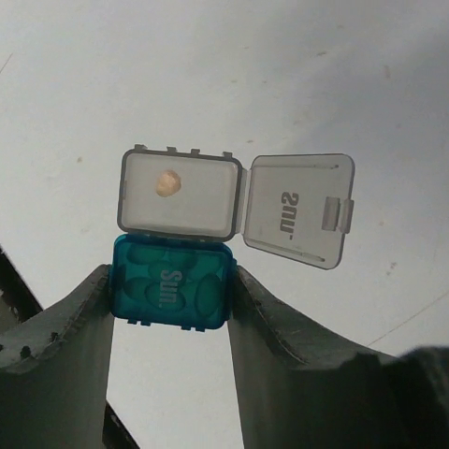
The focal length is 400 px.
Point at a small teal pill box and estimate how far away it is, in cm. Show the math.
Location: (171, 273)
Edge pixels: (167, 324), (175, 239)
Size in the image = sqrt((175 - 167)^2 + (324 - 239)^2) = 85 px
Actual size ≈ 2.7 cm
Distance = focal length * actual size / size in the image = 400 * 2.7 / 85 = 12.7 cm
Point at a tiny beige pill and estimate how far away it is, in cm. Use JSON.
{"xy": [168, 182], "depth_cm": 13.6}
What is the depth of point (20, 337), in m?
0.08
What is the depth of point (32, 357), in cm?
6.7
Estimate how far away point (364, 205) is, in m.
0.23
